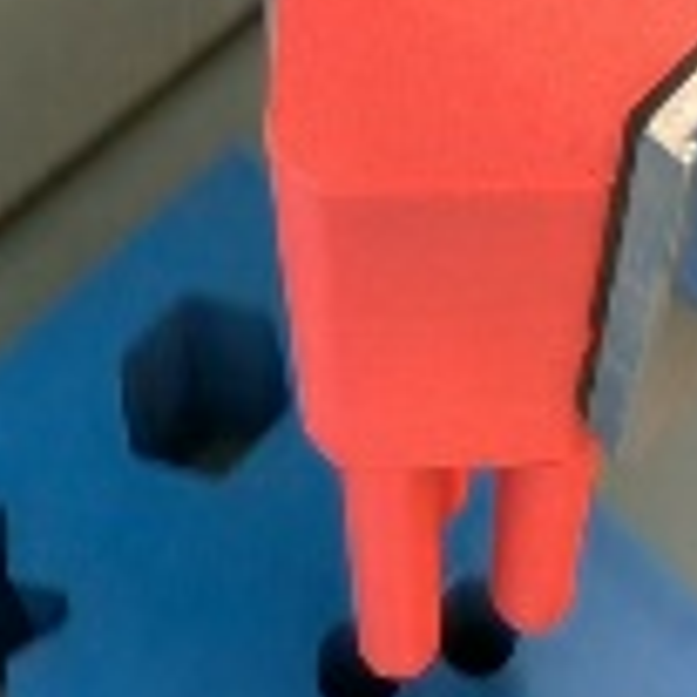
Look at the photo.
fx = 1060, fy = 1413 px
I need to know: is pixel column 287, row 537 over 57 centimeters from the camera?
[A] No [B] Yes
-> A
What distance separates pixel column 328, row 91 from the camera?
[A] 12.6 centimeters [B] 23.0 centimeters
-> A
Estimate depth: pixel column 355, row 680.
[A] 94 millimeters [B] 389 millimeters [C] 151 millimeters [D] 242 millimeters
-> D
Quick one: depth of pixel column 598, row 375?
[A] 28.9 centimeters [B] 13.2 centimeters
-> B
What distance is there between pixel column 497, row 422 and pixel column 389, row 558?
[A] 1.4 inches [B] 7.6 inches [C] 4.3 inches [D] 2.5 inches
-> A
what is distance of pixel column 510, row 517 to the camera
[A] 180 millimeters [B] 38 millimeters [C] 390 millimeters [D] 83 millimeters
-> A
